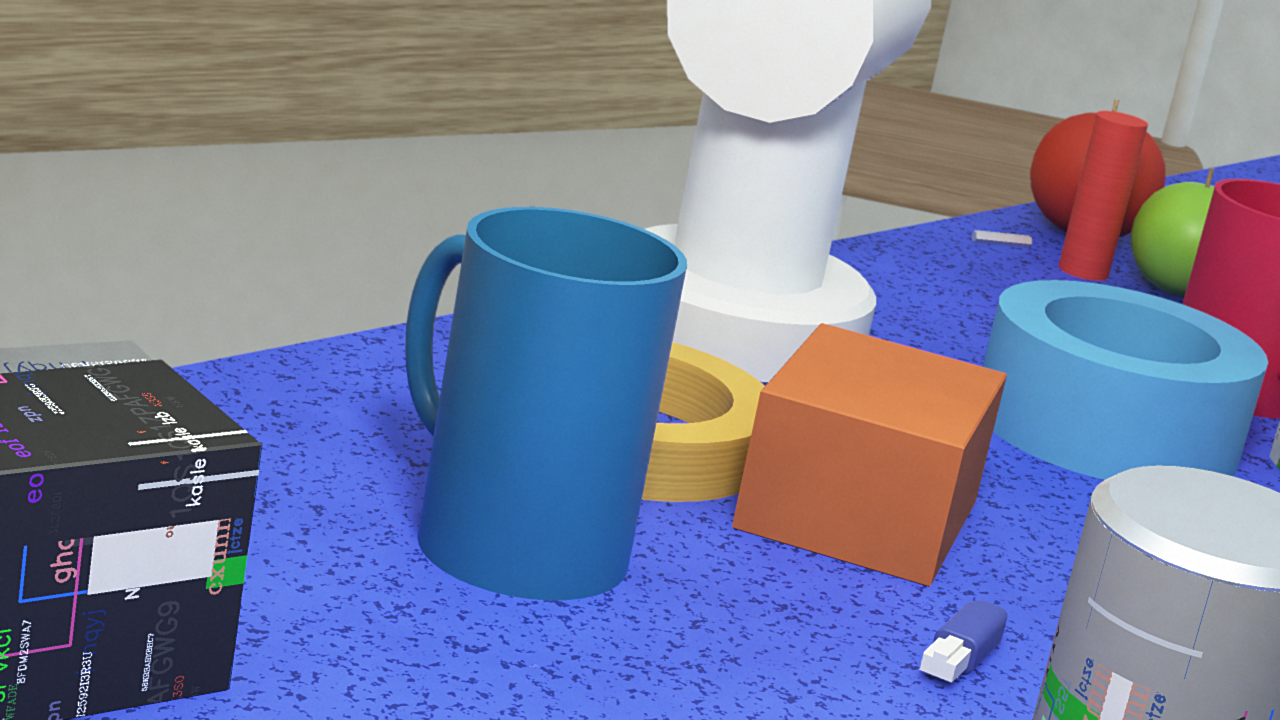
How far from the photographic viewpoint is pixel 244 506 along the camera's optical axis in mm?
693

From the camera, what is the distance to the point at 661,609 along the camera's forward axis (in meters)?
0.817

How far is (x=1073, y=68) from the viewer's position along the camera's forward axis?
14.446ft

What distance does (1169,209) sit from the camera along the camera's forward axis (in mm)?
1241

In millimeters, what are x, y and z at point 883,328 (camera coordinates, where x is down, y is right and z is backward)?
(-15, 113, -1133)

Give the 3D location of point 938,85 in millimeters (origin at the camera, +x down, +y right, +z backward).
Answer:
(-525, 571, -4661)

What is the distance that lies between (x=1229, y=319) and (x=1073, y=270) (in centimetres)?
17.2

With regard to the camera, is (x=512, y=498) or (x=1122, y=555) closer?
(x=1122, y=555)

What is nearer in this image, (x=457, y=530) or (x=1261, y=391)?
(x=457, y=530)

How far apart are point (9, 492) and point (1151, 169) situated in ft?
2.648

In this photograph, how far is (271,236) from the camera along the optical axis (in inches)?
132.40

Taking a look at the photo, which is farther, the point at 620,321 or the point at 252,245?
the point at 252,245

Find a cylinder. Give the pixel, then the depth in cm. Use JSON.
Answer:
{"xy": [1102, 195], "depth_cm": 124.9}

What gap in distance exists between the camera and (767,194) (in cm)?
102.2

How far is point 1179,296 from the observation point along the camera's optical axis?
126.6 cm

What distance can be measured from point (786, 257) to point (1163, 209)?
295 millimetres

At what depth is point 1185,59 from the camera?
109.40 inches

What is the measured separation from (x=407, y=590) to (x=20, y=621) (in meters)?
0.163
